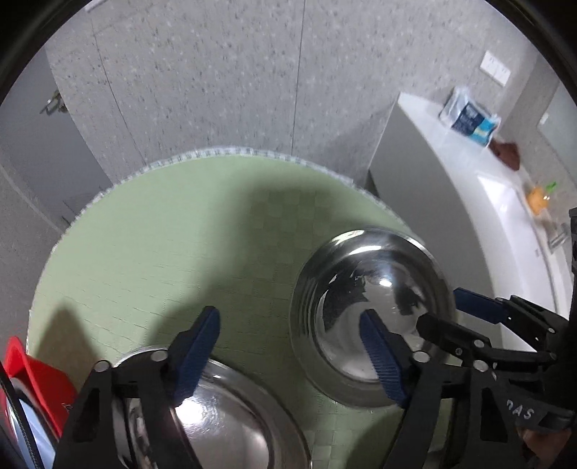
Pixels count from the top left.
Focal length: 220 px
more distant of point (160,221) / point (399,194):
Point (399,194)
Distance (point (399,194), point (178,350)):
712 mm
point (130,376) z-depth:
59 mm
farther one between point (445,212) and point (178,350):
Point (445,212)
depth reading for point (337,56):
398 mm
